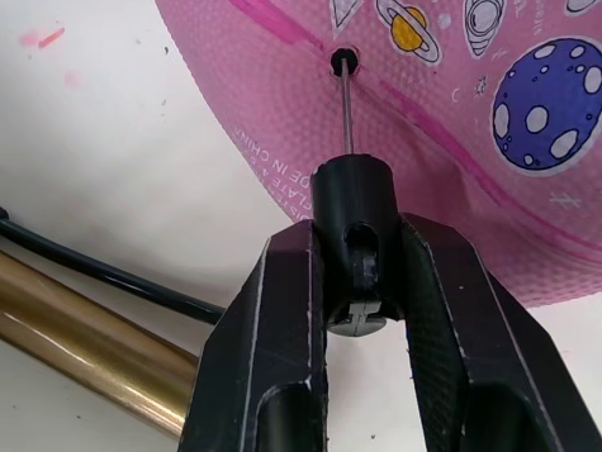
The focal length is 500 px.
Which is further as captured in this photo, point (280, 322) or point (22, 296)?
point (22, 296)

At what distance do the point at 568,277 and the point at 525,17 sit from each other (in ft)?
0.169

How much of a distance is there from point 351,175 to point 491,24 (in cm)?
4.5

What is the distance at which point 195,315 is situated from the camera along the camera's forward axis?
0.198m

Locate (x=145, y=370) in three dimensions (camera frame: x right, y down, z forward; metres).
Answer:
(-0.056, 0.052, 0.181)

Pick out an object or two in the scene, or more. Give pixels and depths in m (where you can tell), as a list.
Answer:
- needle (346, 110)
- black fitting (349, 233): 0.091 m

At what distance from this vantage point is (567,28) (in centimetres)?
8.6

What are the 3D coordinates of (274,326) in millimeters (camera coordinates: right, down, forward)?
(-4, 13, 67)

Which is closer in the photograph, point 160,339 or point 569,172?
point 569,172

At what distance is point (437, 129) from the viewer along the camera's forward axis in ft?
0.374

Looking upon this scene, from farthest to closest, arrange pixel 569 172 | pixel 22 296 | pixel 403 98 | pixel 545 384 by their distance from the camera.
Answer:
pixel 22 296, pixel 403 98, pixel 569 172, pixel 545 384

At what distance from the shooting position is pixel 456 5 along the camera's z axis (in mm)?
110

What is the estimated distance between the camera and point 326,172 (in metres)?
0.102

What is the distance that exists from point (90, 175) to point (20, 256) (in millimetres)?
45

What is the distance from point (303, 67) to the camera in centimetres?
11.8

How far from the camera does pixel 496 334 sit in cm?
6.5

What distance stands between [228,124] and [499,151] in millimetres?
72

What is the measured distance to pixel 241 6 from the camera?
0.117 m
